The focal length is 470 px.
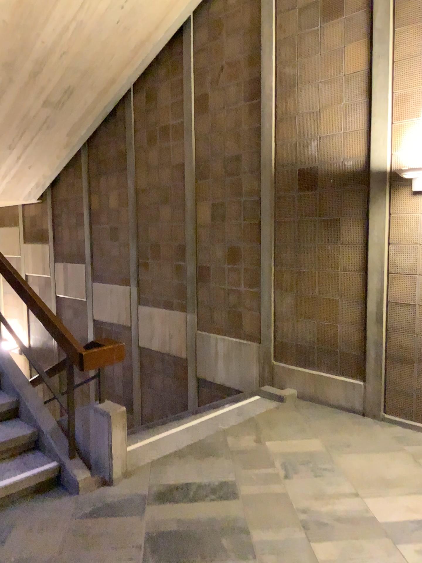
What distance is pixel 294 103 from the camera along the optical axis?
4637 millimetres

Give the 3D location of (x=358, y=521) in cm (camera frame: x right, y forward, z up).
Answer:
(86, 272, -143)

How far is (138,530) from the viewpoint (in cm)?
265

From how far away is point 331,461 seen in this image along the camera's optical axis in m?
3.43

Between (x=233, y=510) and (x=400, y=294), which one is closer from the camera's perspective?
(x=233, y=510)

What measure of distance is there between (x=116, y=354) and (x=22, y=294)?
0.83m

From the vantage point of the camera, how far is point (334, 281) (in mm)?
4477

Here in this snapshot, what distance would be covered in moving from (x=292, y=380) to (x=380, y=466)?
161cm

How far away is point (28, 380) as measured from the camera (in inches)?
136

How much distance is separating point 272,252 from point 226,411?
5.57ft

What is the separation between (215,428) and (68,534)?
1.66 meters

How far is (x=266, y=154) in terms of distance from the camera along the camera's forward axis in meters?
4.88

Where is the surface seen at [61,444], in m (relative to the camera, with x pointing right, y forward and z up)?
(-1.04, 3.28, -1.18)

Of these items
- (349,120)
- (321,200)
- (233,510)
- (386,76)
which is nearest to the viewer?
(233,510)

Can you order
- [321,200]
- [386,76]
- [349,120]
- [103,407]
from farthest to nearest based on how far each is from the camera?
[321,200], [349,120], [386,76], [103,407]

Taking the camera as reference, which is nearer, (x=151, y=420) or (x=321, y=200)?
(x=321, y=200)

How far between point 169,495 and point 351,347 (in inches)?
88.0

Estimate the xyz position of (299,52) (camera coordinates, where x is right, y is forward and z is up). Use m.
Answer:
(0.87, 4.56, 2.17)

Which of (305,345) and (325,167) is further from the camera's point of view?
(305,345)

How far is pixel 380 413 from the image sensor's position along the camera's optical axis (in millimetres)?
4199

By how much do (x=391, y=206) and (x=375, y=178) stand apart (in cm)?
29

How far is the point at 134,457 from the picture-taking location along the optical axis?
3439mm

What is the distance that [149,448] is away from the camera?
3.58 metres
